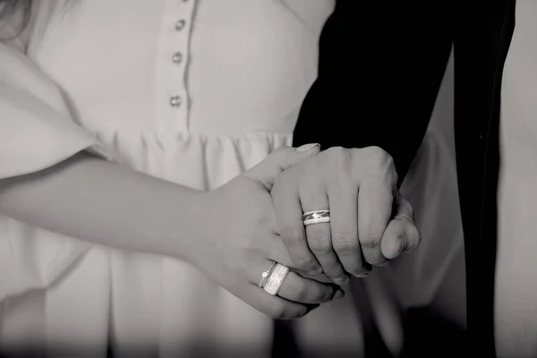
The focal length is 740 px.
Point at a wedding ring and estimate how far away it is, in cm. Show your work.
Position in the image: (276, 279)
Opposite edges: (268, 293), (283, 265)
Size in pixels = √((283 − 268)² + (293 − 265)²) = 32 px
True size ≈ 1.9 cm
Depth = focal length × true size / size in pixels = 740 × 1.9 / 32 = 43.9 cm
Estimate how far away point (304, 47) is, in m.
0.57
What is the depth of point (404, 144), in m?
0.53
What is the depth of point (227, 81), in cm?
54.8
